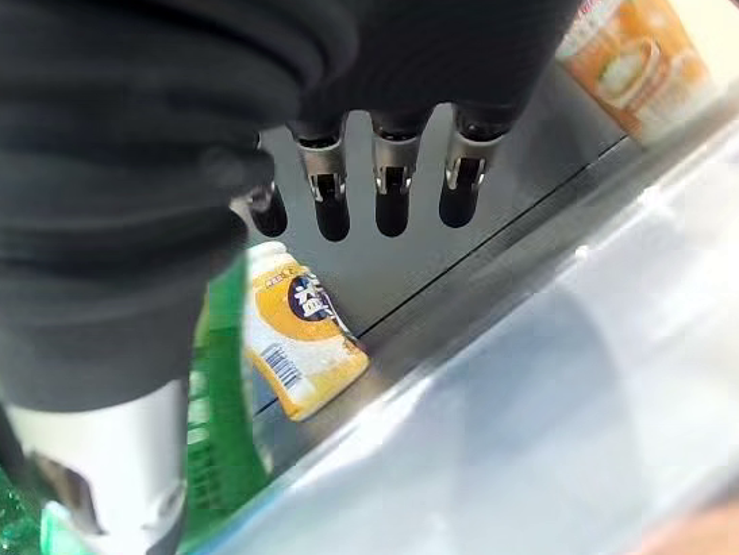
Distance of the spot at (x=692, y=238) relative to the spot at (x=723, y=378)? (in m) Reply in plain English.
Just about 0.039 metres.
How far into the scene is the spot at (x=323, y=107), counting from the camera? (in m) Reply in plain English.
Estimated at 0.085 metres.
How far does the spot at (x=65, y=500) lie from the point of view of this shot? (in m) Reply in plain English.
The depth is 0.068 metres.
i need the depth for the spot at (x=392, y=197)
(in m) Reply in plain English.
Estimated at 0.175 metres.
